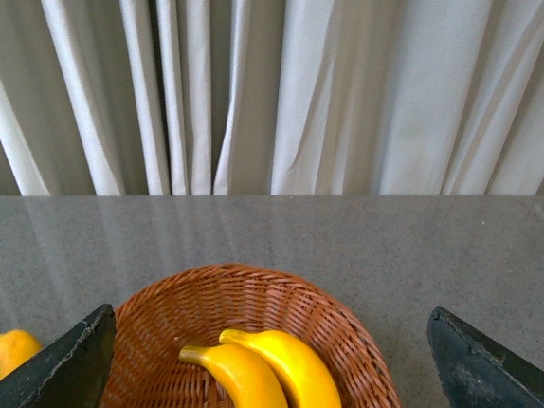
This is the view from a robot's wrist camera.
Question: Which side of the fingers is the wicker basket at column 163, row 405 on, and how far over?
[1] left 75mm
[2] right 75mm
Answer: 1

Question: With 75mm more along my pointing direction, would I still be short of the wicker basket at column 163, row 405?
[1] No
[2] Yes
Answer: 2

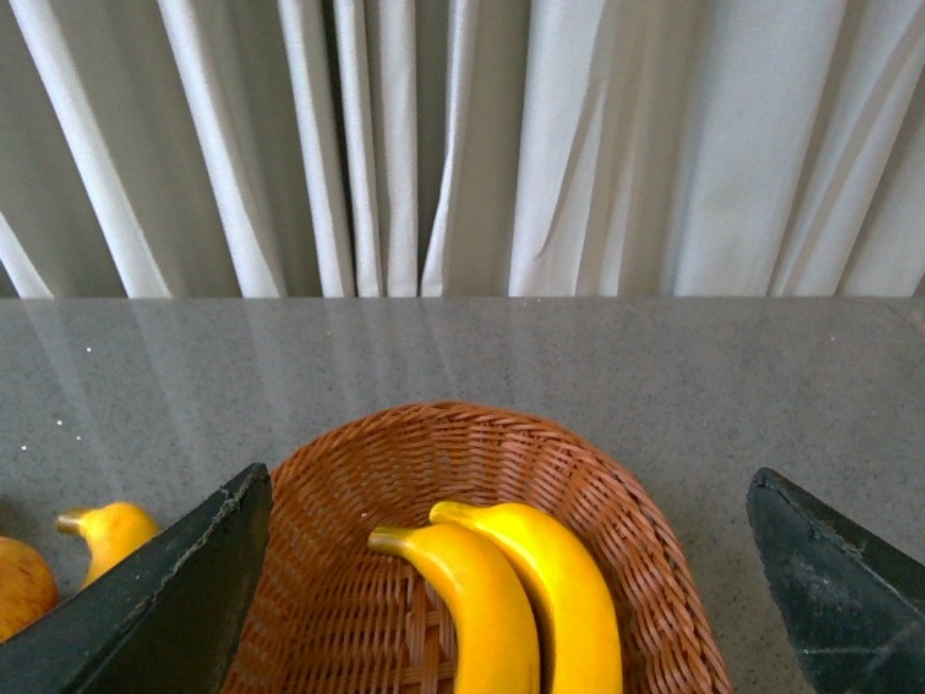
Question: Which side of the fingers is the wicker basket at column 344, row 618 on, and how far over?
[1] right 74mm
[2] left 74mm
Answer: 2

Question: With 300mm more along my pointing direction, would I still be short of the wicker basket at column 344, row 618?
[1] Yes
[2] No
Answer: 2

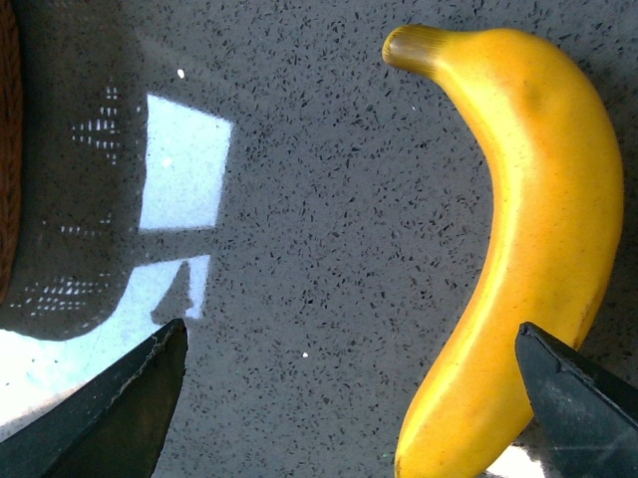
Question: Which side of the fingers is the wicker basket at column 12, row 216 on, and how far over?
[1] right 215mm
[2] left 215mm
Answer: 2

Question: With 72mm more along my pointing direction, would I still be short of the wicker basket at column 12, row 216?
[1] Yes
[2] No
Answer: 1

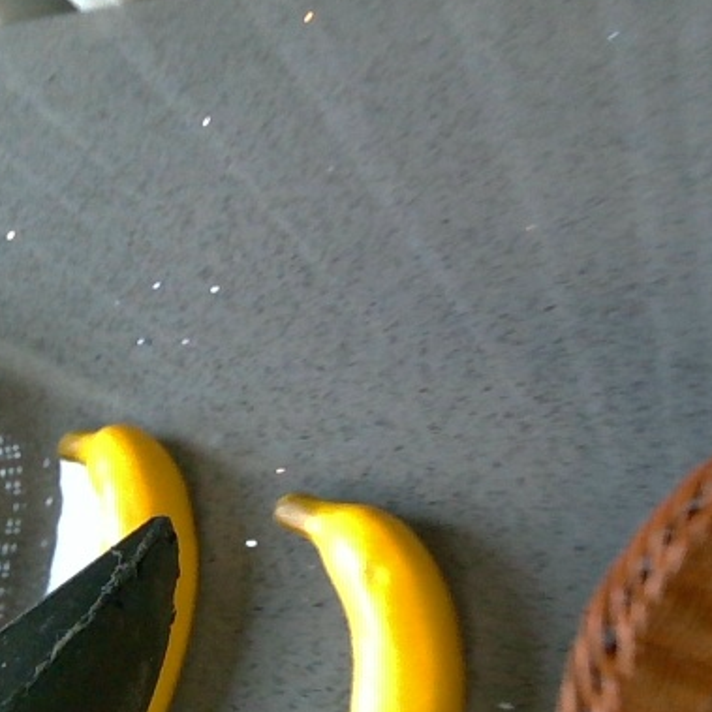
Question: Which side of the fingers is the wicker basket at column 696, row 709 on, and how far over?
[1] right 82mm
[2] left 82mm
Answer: 1

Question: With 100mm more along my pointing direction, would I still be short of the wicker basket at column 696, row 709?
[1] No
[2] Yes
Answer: 1

